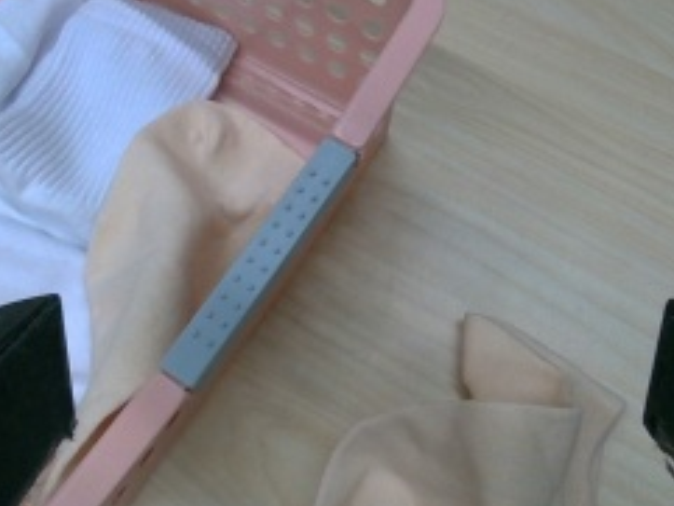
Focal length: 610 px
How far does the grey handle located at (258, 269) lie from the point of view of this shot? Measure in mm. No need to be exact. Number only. 160
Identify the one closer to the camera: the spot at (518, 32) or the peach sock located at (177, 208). peach sock located at (177, 208)
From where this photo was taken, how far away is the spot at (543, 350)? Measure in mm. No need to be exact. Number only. 235
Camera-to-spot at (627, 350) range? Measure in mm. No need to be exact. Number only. 235
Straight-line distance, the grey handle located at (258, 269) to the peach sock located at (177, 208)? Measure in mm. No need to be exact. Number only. 63
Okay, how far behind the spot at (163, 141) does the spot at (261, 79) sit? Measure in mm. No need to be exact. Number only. 43
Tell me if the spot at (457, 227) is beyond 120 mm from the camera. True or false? True
